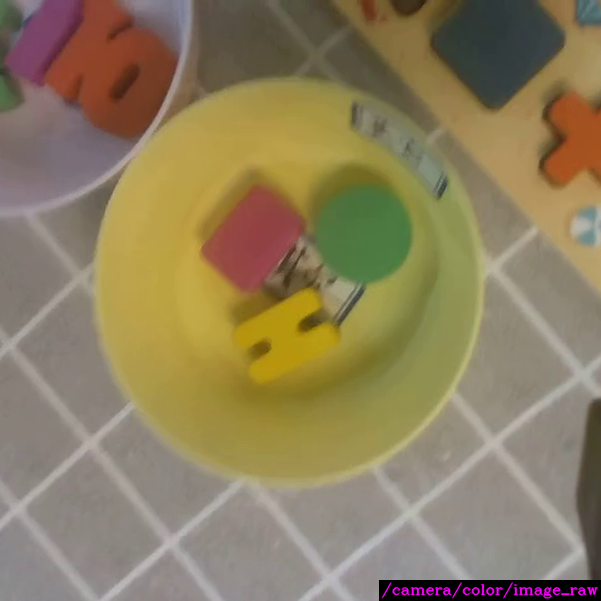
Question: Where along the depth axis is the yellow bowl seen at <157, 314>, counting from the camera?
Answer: 26.3 centimeters

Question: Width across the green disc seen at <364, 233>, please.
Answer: 3.2 centimeters

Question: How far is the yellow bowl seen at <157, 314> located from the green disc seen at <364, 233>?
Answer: 7.7 centimeters

